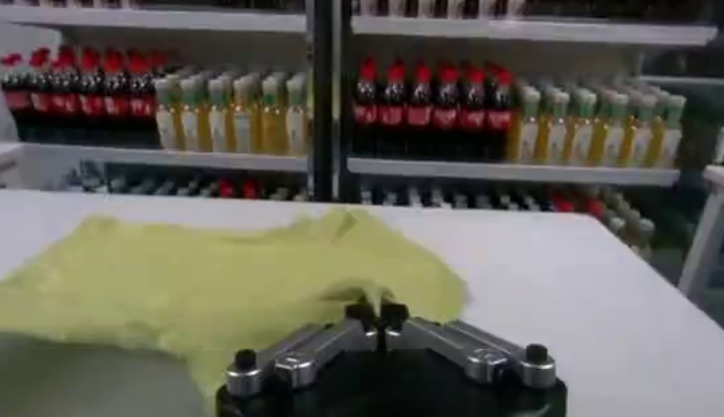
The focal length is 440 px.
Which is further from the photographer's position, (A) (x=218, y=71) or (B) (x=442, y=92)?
(A) (x=218, y=71)

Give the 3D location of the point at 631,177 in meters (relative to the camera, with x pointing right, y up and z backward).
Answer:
(0.713, 0.083, -1.161)

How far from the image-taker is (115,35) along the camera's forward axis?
1450 millimetres

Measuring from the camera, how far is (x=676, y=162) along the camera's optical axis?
1166 mm

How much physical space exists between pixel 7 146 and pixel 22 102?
29.2 centimetres

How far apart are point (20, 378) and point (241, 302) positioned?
187mm

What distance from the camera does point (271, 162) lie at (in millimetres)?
1214

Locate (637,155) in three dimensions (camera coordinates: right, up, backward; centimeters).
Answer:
(73.5, 14.0, -116.7)

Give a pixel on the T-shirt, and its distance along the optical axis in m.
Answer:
[172,285], 0.487 m

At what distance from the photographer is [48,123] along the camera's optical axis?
4.111 feet

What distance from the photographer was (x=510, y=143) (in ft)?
3.941

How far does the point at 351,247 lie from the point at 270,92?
77.3cm

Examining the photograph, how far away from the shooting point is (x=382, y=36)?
53.60 inches

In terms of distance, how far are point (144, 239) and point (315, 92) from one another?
611 millimetres

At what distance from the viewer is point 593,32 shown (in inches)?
42.38

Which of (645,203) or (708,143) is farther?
(645,203)

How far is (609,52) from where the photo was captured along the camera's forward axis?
139.7 centimetres

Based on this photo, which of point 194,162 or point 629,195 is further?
point 629,195
